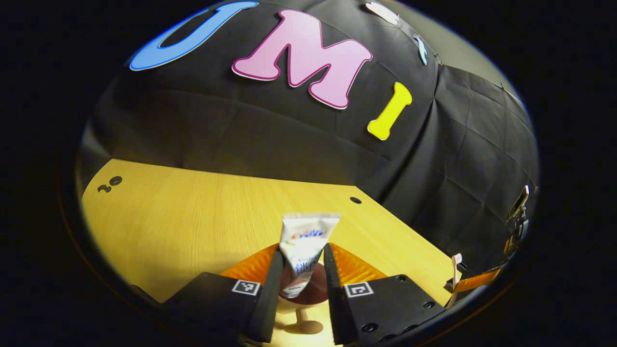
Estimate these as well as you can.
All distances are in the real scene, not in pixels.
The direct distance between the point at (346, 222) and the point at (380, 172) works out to 436 millimeters.
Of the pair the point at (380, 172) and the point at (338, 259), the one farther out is the point at (380, 172).
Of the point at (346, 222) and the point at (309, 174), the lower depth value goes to the point at (346, 222).
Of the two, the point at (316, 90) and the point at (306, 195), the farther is the point at (306, 195).
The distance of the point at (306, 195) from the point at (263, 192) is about 142 millimeters.
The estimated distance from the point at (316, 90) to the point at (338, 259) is 425 millimeters.
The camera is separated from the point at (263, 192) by 421 millimeters.
